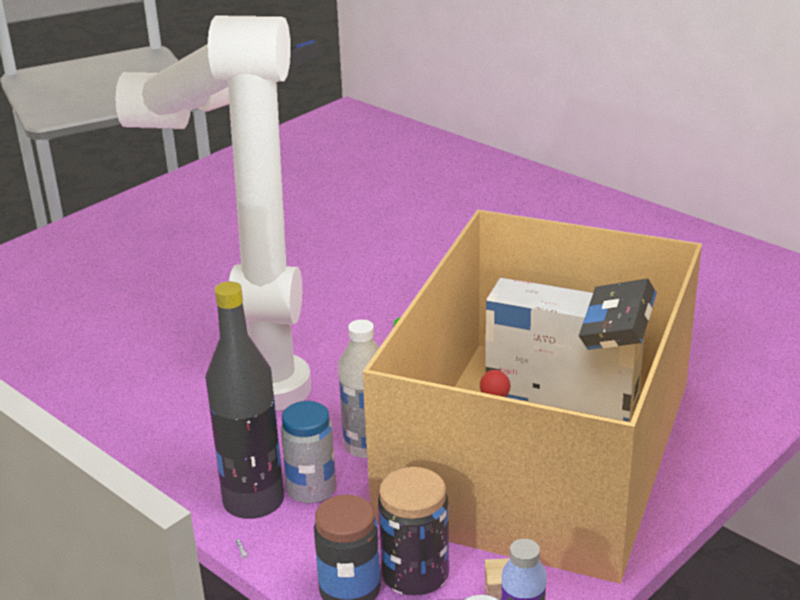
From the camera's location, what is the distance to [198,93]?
1585 mm

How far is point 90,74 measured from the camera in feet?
10.404

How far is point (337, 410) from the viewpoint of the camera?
167.7 cm

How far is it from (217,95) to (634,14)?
2.361 feet

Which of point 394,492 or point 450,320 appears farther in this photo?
point 450,320

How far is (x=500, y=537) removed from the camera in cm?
142.0

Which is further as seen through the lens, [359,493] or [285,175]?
[285,175]

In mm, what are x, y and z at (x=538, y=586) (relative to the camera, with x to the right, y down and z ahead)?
(142, 293, 1279)

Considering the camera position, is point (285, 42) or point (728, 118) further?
point (728, 118)

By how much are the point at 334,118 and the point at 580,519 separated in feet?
4.367

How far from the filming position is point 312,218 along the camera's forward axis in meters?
2.144

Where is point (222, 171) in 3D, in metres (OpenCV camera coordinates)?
(-0.328, -0.238, 2.312)

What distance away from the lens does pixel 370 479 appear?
4.754 ft

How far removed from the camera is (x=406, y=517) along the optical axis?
51.95 inches

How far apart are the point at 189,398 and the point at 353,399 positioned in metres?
0.284

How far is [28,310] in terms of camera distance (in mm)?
1917

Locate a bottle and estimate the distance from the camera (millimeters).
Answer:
(523, 573), 1274 millimeters

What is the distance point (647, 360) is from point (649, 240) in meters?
0.185
